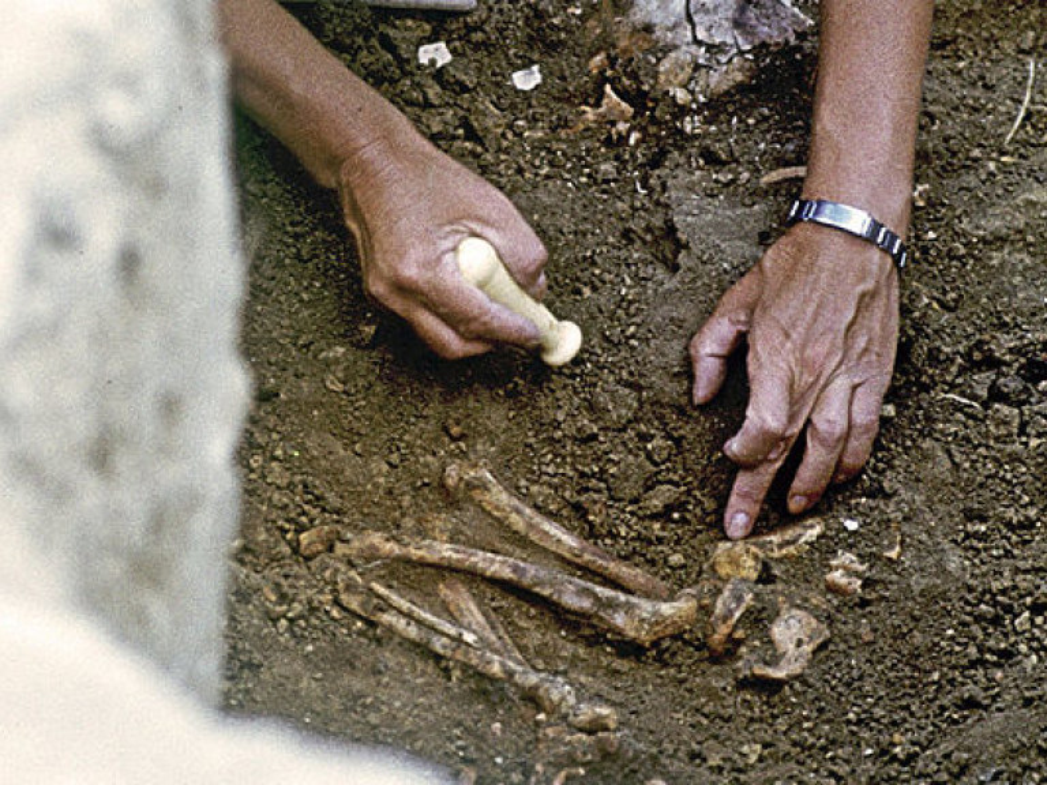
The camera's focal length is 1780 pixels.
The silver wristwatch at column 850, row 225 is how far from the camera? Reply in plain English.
The estimated depth of the silver wristwatch at column 850, row 225 from the camera is 93.8 cm.
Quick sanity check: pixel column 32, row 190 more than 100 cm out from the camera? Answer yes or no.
No
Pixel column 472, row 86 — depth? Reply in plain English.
From where the picture was taken, pixel column 472, row 86 is about 100.7 cm away.
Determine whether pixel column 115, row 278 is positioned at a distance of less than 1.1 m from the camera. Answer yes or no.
Yes
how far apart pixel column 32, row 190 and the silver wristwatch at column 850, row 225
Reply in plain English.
distance from pixel column 32, row 190 to the silver wristwatch at column 850, row 225 is roughly 53.9 cm
